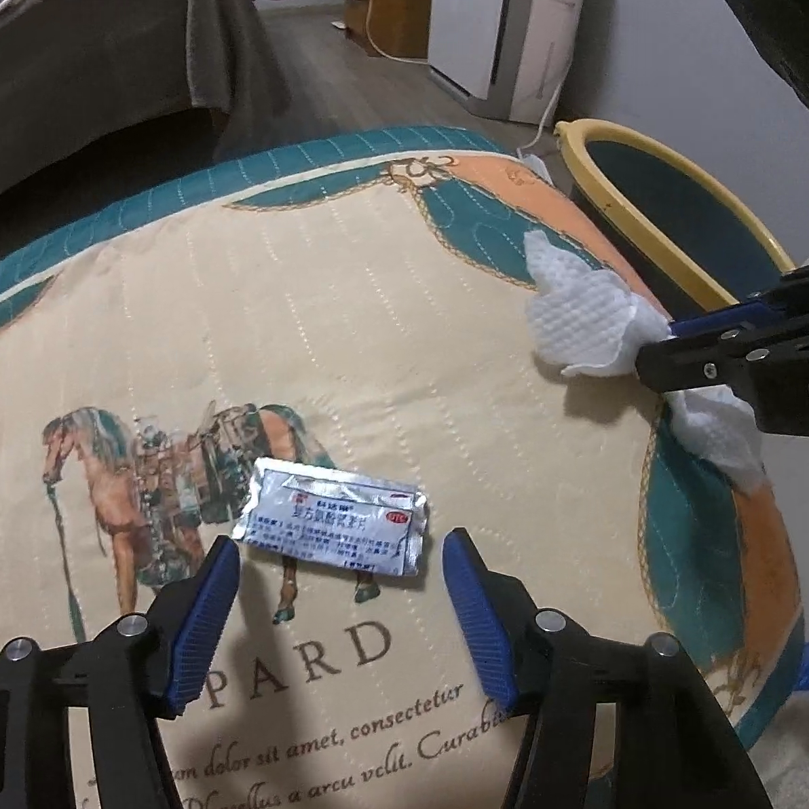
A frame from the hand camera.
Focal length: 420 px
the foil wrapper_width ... 0.029 m.
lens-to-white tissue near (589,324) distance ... 0.129 m.
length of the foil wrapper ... 0.054 m.
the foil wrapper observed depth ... 0.123 m.
